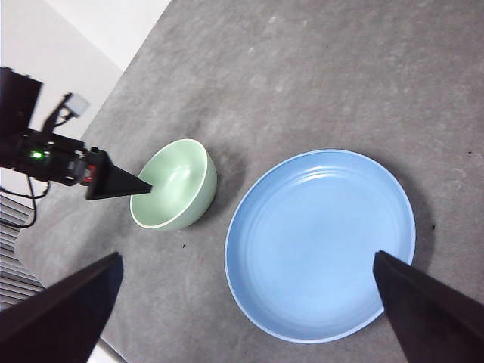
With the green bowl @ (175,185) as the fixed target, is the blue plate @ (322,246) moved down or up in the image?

up

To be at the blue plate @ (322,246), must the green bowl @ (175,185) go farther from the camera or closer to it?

closer

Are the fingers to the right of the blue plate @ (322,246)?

no

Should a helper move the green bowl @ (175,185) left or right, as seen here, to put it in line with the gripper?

right

